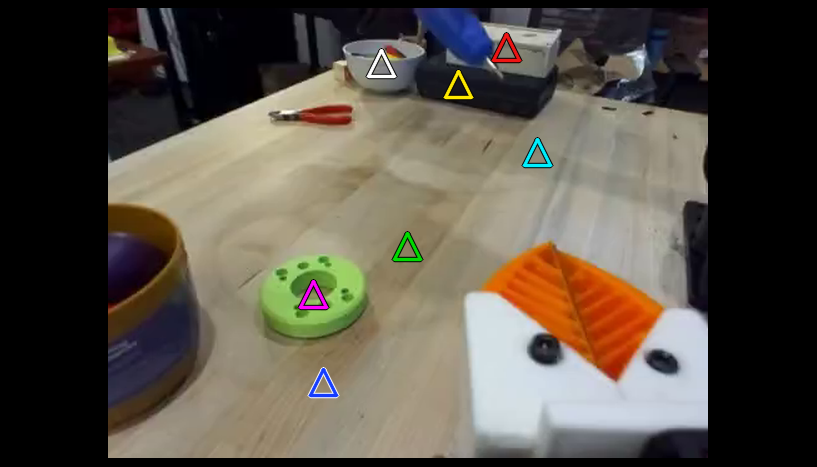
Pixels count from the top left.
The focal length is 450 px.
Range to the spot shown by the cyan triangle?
The spot shown by the cyan triangle sits about 66.6 centimetres away.
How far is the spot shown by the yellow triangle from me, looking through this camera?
Roughly 81.1 centimetres.
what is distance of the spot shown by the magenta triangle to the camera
The spot shown by the magenta triangle sits about 40.9 centimetres away.
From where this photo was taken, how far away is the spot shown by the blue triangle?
Roughly 33.7 centimetres.
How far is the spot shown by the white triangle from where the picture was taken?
That's 81.4 centimetres.
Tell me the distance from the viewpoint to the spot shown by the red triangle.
I'd say 77.6 centimetres.
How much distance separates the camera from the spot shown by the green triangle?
I'd estimate 47.4 centimetres.
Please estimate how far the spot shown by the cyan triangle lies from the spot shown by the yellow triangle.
The distance is about 22.9 centimetres.
